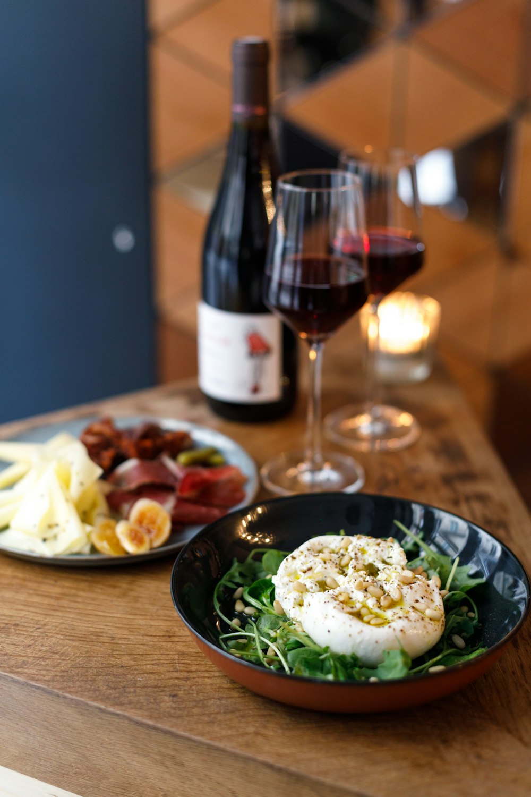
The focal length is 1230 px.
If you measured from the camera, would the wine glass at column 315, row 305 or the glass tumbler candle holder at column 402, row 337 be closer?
The closer one is the wine glass.
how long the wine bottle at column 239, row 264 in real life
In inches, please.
close to 11.5 inches
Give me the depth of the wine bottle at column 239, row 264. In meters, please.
0.934 meters, roughly.
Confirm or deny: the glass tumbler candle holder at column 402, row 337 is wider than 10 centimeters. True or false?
false
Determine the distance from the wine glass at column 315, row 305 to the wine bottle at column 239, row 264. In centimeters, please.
14.8 centimeters or so.
